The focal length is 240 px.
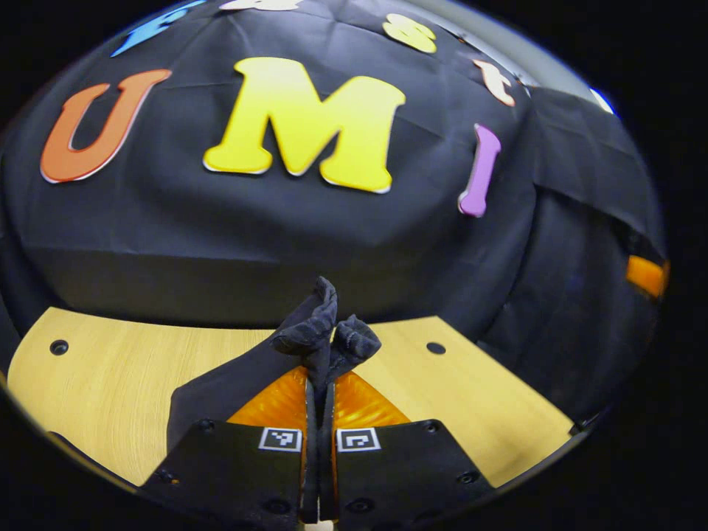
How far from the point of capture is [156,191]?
0.896 ft

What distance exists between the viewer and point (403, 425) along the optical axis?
6.5cm

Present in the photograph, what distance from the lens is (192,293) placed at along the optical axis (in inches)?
14.53

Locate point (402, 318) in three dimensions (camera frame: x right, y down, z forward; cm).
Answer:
(13.7, 16.5, 63.2)

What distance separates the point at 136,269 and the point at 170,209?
0.496 ft

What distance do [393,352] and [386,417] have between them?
396 millimetres

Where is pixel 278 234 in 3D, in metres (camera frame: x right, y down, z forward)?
(-0.130, -0.062, 0.390)

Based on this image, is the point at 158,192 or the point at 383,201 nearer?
the point at 158,192

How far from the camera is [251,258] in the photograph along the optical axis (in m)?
0.39

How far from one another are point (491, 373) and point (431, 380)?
0.571ft

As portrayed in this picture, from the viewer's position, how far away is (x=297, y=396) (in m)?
0.10

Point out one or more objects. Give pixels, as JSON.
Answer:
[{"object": "table", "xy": [99, 376]}, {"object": "jeans", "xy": [316, 329]}]

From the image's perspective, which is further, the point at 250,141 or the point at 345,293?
the point at 345,293

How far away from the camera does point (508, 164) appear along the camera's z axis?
0.54 meters

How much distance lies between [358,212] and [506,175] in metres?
0.51

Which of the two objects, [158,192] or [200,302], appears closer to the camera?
[158,192]

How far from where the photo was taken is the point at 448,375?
0.40 metres

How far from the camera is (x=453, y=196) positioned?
50.6 cm
